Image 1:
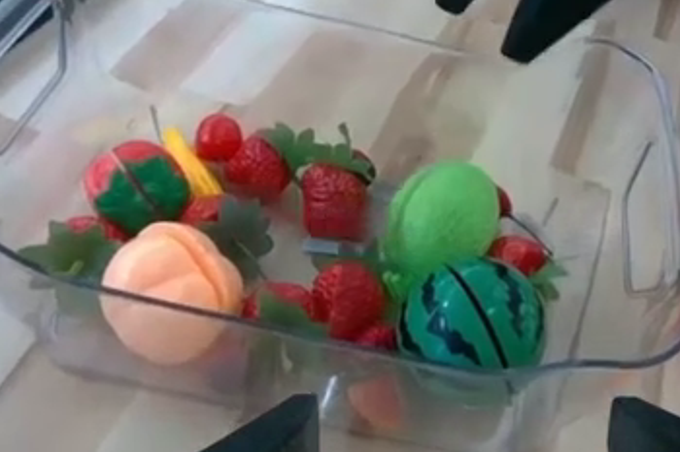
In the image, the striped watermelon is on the right.
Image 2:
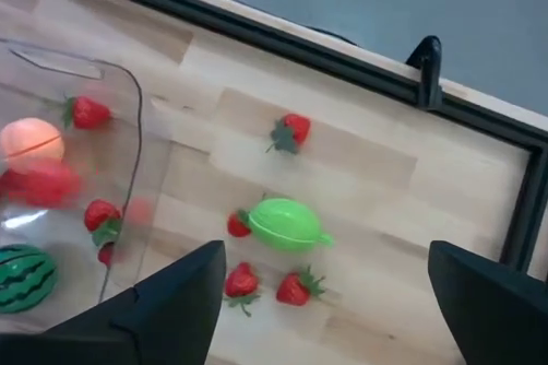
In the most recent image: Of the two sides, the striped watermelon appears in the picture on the left.
